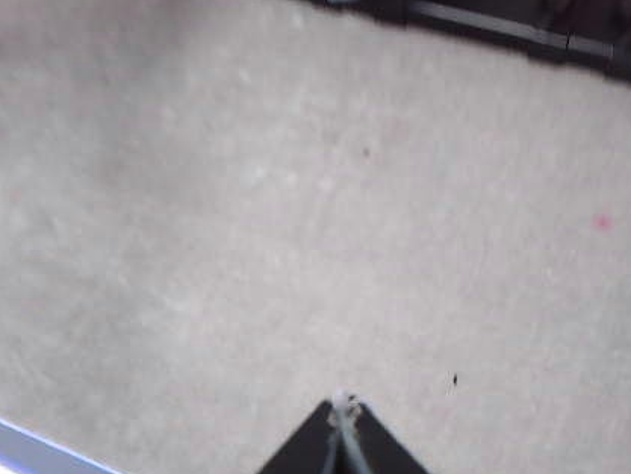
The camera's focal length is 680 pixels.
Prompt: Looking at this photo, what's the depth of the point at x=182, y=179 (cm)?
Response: I'd say 49.1cm.

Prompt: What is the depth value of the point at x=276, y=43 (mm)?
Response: The depth is 513mm.

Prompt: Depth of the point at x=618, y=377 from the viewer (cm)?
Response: The depth is 38.1cm.

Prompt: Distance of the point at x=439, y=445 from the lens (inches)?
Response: Maybe 15.4in.

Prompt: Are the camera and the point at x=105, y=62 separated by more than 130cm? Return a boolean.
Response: false

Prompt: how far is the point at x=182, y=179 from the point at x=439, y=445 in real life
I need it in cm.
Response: Looks like 25.4cm.

